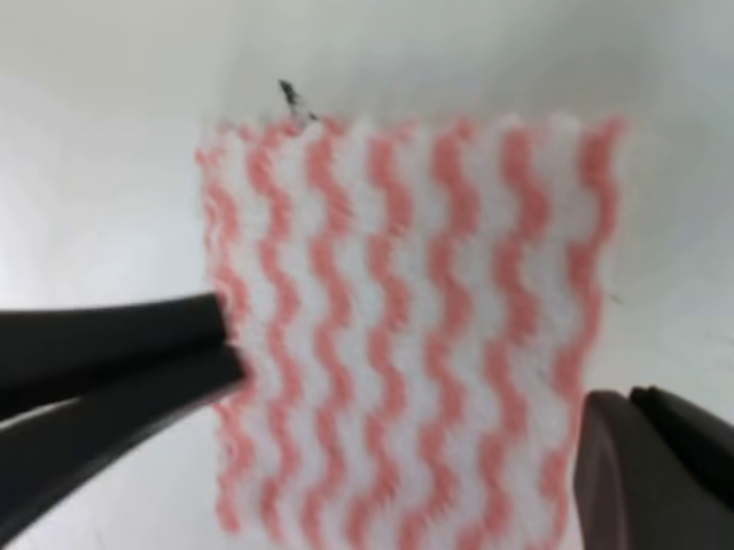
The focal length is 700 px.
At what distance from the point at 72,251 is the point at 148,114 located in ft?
0.166

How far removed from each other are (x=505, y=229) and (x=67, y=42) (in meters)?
0.133

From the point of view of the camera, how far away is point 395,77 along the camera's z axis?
16.3 cm

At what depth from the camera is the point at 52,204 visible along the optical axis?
0.209 metres

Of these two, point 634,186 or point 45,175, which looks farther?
point 45,175

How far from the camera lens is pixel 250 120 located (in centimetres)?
17.6

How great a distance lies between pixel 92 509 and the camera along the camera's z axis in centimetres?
23.2

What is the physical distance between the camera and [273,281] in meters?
0.175

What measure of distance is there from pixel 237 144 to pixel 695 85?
0.102 meters

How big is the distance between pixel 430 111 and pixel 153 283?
0.094 metres

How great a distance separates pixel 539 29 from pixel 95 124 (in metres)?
0.121

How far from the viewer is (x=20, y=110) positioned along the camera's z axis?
206 mm

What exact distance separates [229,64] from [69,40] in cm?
5.1

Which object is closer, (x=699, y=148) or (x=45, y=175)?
(x=699, y=148)

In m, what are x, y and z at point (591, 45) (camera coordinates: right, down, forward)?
(0.050, -0.053, 0.148)

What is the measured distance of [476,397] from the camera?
161mm

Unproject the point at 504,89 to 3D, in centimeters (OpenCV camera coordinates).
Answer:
(3.3, -4.5, 15.5)

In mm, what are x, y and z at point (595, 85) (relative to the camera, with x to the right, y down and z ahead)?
(51, -44, 148)

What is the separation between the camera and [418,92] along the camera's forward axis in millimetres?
161

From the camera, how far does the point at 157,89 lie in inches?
7.34
